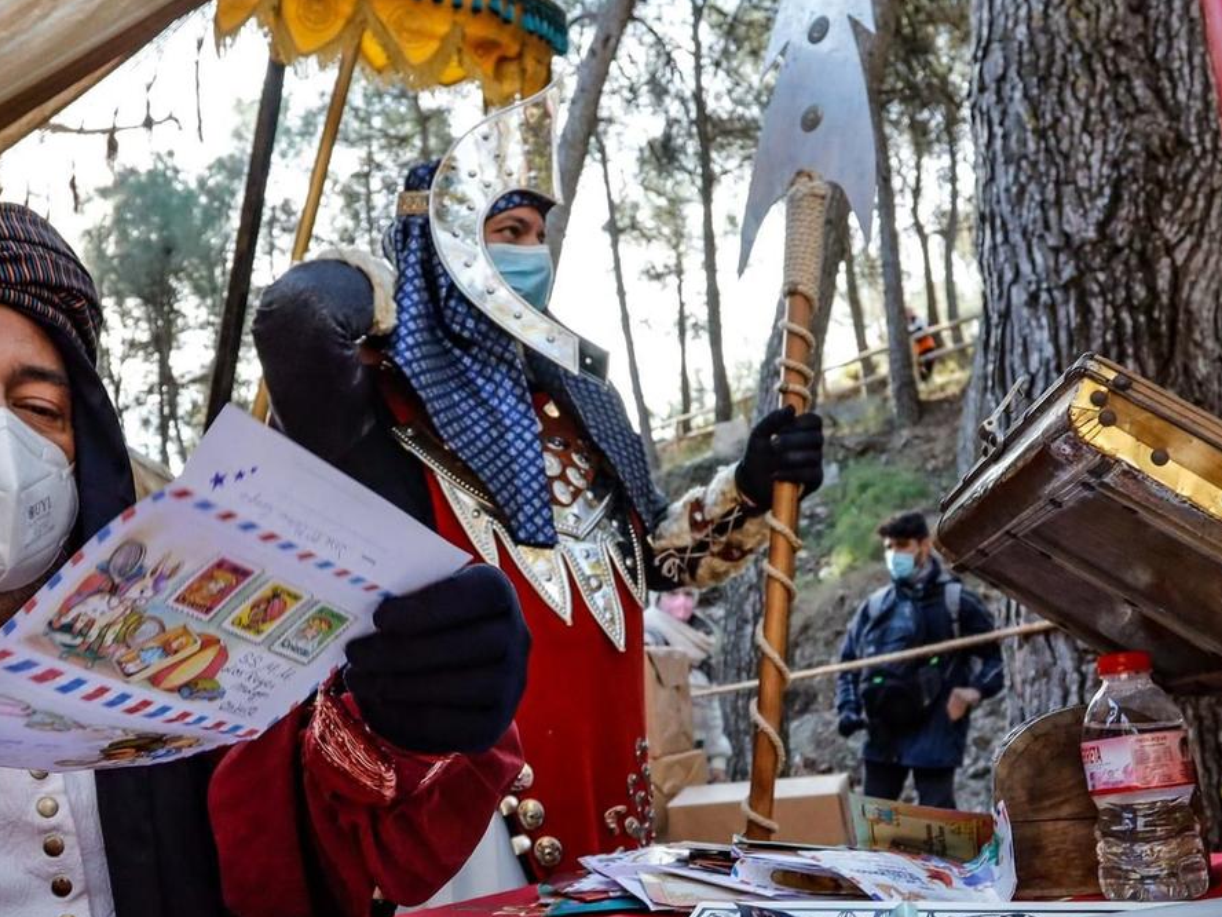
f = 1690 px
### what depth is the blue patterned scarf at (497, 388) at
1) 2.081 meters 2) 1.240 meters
1)

